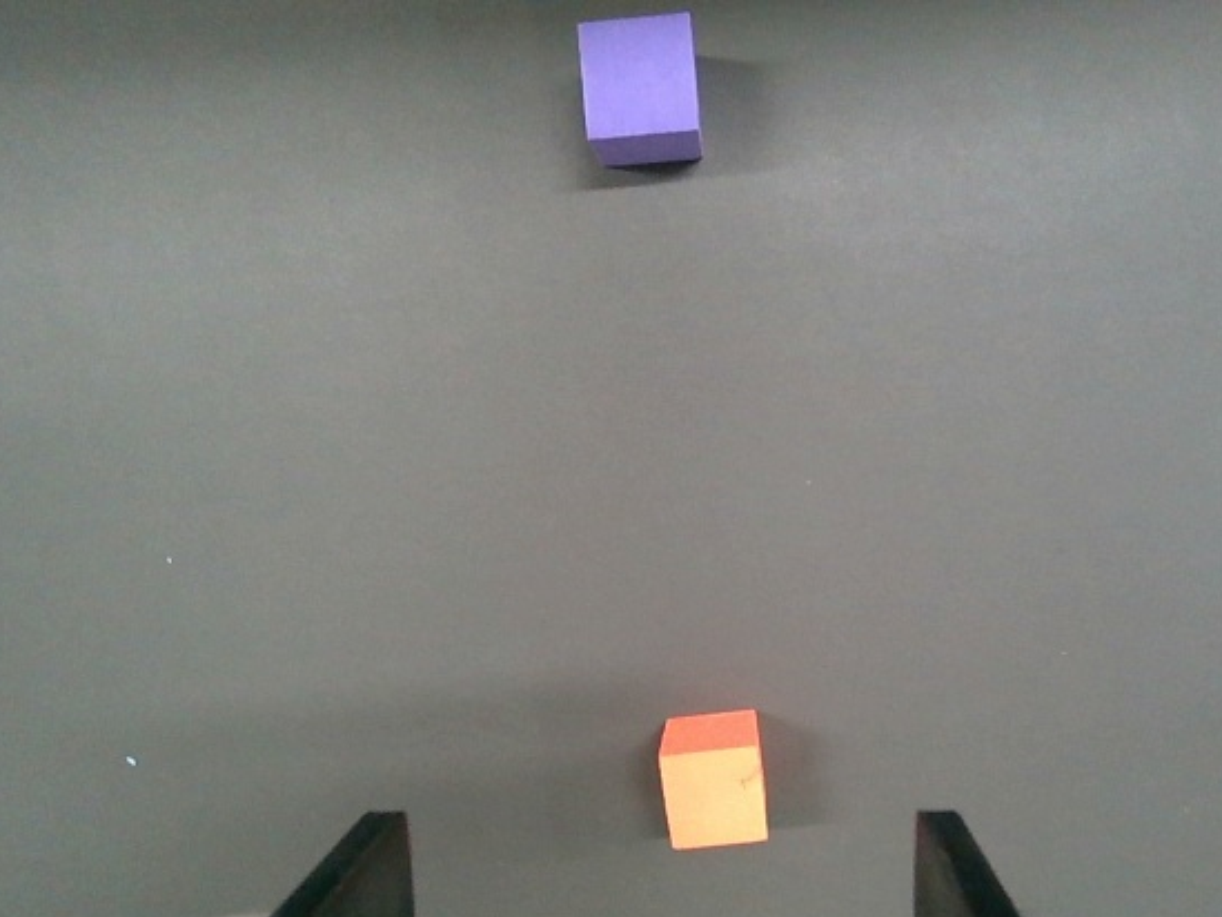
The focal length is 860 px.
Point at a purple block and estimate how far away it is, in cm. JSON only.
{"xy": [639, 85], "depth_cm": 45.9}
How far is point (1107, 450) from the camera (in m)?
0.539
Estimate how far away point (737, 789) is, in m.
0.526
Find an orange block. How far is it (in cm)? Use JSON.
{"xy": [713, 780], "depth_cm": 52.5}
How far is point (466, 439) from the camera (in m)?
0.554
